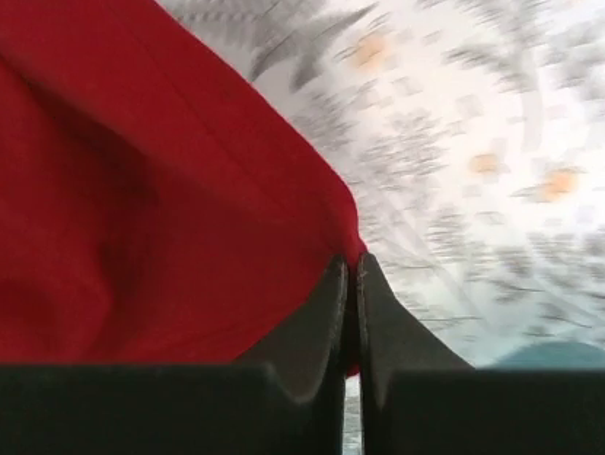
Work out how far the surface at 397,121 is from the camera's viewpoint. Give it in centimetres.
About 25.8 cm.
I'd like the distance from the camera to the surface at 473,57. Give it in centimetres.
About 24.8 cm.
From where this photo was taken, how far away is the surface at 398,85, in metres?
About 0.252 m.
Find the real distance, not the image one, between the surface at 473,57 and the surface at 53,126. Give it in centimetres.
About 17.2 cm.
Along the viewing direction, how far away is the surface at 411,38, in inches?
About 9.6 in.
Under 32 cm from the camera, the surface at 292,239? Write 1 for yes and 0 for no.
1
